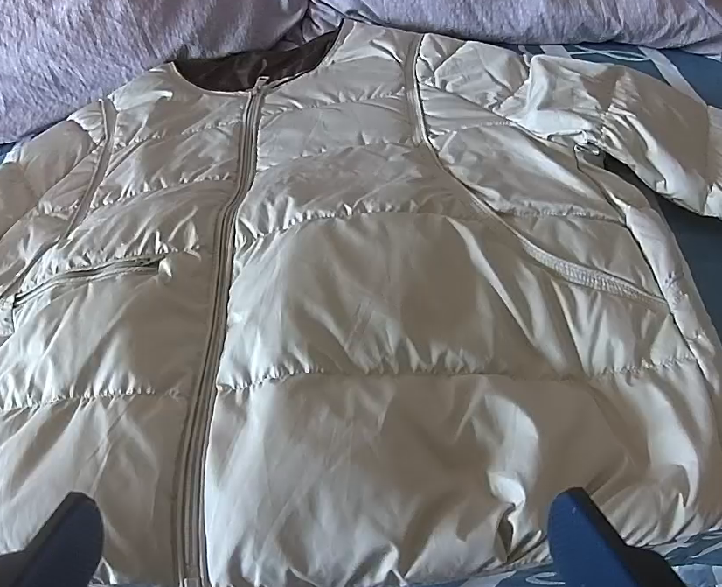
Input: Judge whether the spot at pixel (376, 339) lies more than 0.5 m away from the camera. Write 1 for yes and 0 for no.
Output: 0
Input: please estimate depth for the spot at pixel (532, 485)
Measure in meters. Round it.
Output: 0.18 m
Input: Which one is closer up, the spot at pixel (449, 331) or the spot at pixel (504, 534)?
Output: The spot at pixel (504, 534)
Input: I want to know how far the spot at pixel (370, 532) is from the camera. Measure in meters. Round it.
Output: 0.19 m
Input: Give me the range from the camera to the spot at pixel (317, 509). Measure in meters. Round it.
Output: 0.20 m
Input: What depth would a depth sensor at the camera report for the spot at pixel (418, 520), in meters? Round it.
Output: 0.19 m
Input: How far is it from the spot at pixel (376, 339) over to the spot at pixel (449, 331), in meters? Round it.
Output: 0.03 m
